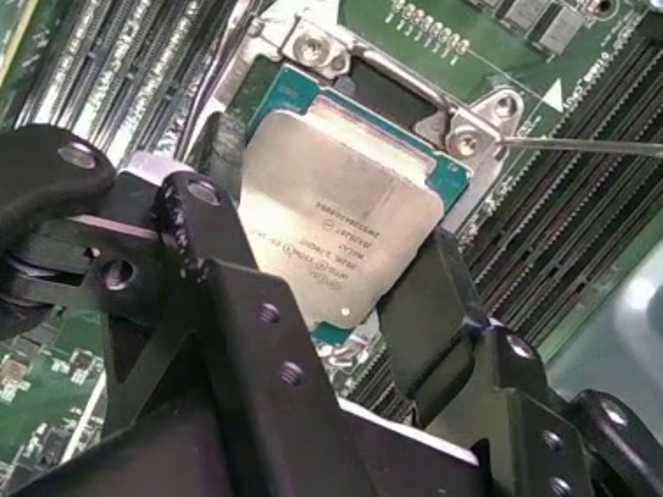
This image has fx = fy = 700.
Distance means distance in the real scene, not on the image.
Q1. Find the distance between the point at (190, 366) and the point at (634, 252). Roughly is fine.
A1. 16 centimetres.

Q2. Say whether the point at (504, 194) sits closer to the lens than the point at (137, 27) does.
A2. No.

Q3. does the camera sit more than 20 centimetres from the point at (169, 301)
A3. No.

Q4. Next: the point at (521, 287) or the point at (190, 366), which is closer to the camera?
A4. The point at (190, 366).

